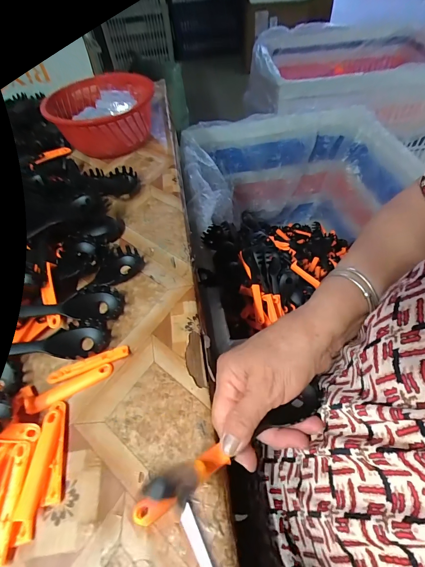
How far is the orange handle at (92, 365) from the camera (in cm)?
29.0
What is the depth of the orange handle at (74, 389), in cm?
27.7
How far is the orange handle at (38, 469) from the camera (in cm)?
24.1
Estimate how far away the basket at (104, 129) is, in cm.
53.7
